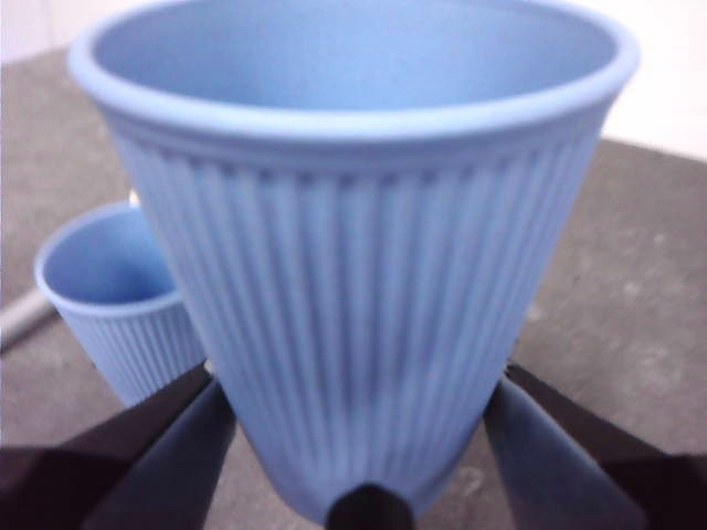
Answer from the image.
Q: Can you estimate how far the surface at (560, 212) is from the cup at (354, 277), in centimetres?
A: roughly 2.8 centimetres
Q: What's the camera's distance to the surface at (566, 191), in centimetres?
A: Its depth is about 6.1 centimetres.
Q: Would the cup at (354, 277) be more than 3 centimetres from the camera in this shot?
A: Yes.
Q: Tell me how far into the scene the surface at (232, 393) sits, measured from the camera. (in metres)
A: Estimated at 0.090 metres.
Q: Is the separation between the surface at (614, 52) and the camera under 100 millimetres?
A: Yes.
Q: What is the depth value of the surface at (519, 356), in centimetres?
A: Close to 32.0 centimetres.
